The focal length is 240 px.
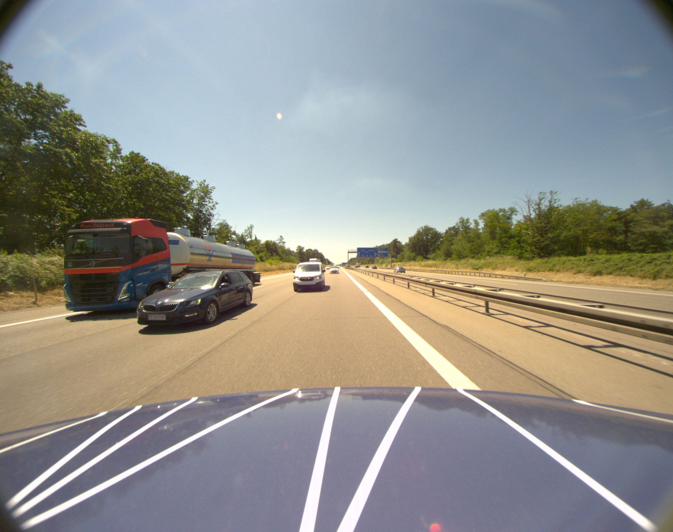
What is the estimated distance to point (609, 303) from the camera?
34.0 ft

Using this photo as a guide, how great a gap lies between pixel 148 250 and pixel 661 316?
17849 millimetres

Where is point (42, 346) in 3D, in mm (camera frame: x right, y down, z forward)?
(-6759, 1854, 5458)

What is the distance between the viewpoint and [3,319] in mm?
9350

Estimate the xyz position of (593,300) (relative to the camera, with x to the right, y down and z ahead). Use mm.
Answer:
(12214, 1647, 11268)

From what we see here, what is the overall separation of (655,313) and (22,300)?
26210 mm

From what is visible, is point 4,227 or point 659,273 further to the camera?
point 4,227

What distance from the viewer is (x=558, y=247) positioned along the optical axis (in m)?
52.1

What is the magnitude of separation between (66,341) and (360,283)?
16.2 m

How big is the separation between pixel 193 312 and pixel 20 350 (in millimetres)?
3482

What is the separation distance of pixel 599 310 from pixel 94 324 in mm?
17319

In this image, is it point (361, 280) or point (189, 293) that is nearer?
point (189, 293)

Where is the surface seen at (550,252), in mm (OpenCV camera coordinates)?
(44928, -2655, 49851)

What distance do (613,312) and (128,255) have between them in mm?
17220

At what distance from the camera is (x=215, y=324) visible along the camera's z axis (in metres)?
6.77

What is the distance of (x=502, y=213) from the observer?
6267 cm

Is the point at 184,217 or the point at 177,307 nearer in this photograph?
the point at 177,307

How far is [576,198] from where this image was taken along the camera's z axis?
5713 cm

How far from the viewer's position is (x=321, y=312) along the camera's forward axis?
333 inches

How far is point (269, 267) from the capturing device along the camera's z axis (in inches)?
2166

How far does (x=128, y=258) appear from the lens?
868cm

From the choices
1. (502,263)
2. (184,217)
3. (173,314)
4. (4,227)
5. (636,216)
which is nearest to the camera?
(173,314)

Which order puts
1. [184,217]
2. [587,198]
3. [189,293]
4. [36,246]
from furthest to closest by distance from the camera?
[587,198], [184,217], [36,246], [189,293]
